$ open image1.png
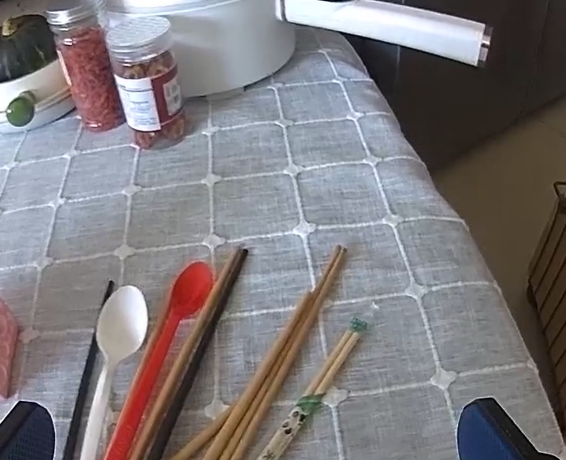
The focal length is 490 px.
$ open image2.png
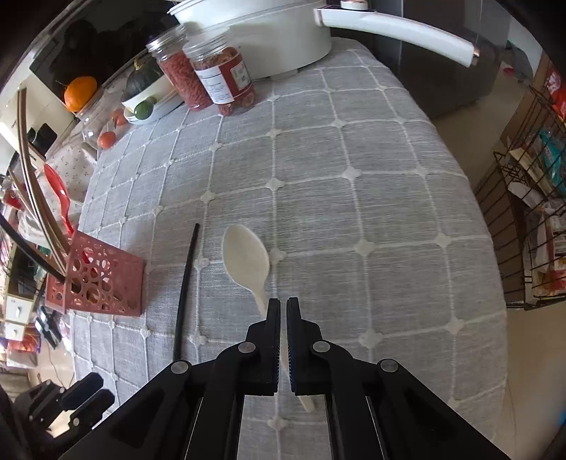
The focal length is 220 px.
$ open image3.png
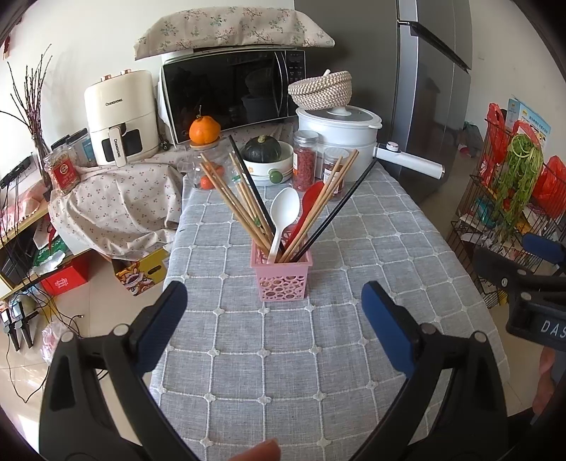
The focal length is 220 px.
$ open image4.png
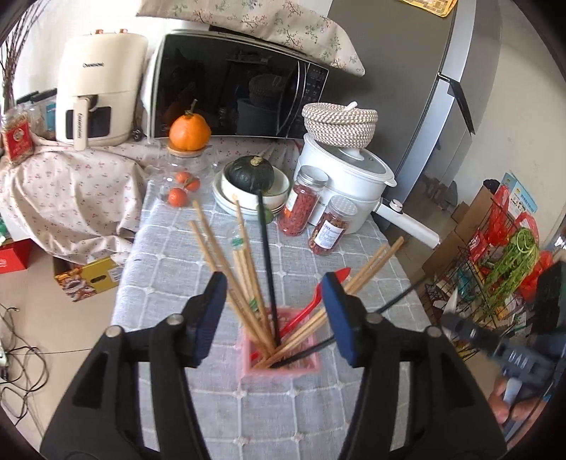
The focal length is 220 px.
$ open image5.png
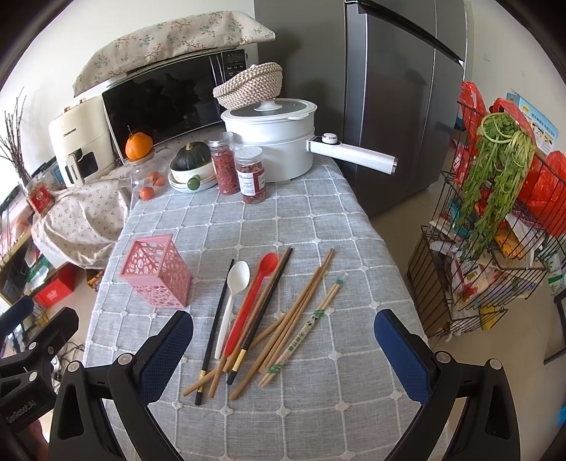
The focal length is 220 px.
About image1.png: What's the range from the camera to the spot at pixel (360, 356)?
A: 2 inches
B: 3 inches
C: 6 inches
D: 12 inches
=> D
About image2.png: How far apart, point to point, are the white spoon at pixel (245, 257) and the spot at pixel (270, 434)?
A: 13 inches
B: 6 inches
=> B
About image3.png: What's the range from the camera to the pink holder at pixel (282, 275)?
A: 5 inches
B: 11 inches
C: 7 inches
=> B
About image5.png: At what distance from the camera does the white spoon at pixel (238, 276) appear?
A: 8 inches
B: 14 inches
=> B
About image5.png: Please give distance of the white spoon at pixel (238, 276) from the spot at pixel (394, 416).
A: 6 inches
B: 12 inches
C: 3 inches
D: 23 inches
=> B
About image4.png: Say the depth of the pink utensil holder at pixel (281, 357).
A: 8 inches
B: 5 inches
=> A
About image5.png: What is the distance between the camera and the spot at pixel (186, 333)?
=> 4 inches
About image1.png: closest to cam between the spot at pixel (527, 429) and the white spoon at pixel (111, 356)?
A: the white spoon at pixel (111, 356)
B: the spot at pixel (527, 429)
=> B
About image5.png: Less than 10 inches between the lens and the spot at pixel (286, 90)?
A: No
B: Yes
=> A
